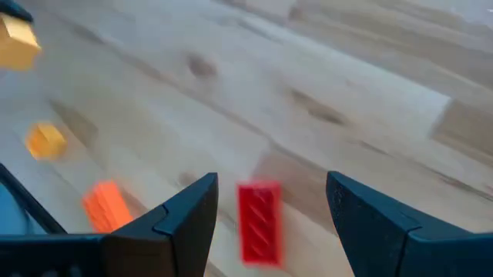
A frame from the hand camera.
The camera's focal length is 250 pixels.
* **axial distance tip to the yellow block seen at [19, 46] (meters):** 0.133
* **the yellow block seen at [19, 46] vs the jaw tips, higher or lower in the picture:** higher
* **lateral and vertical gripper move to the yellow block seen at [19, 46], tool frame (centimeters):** left: 21.1 and up: 5.6
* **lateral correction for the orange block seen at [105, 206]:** left
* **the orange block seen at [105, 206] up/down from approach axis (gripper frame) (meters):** down: 0.096
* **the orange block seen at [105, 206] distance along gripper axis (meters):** 0.116
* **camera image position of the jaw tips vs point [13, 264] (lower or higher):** higher
